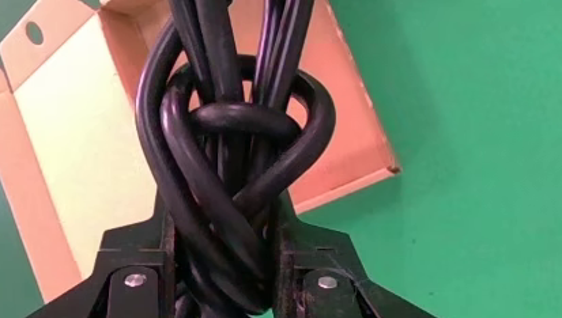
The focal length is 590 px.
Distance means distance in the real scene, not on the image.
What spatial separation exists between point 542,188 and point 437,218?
0.252 feet

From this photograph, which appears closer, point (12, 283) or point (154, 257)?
point (154, 257)

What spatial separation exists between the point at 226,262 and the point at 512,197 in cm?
38.8

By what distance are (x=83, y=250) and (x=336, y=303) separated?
0.50 meters

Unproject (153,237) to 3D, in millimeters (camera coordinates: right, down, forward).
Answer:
(-31, 19, 138)

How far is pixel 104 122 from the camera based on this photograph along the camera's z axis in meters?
0.54

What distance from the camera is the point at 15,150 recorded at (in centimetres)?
59.2

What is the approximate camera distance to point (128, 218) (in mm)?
540

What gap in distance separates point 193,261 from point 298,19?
0.06 m

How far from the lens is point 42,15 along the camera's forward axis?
0.54m

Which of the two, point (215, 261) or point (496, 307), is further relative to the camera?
point (496, 307)

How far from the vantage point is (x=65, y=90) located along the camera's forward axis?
56.3 cm

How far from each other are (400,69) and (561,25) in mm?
113

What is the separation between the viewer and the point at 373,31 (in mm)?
503

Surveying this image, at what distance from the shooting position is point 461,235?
49.1 centimetres

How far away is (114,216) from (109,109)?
0.334 ft

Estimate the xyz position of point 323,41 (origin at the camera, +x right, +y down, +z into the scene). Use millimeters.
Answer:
(32, -96, 505)

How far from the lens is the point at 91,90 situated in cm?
54.6

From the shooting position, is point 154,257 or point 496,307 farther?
point 496,307

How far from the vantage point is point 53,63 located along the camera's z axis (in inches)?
22.28

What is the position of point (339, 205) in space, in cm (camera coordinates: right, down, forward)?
(4.7, 4.1, 51.4)
